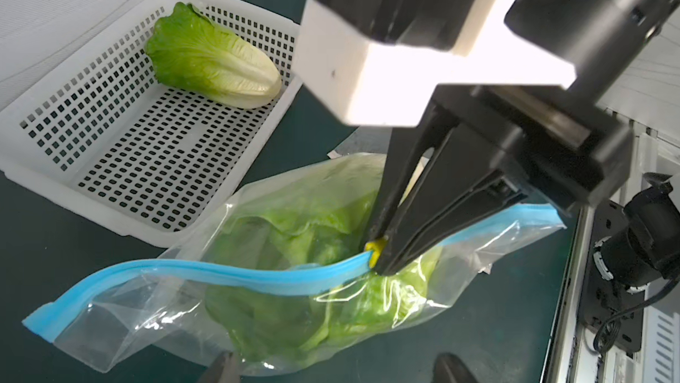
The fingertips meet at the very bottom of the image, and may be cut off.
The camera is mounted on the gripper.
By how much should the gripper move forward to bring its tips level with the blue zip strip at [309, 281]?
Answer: 5.7 cm in the pointing direction.
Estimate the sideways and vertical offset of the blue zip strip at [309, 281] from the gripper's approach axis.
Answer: It's 1.2 cm left and 2.4 cm down.
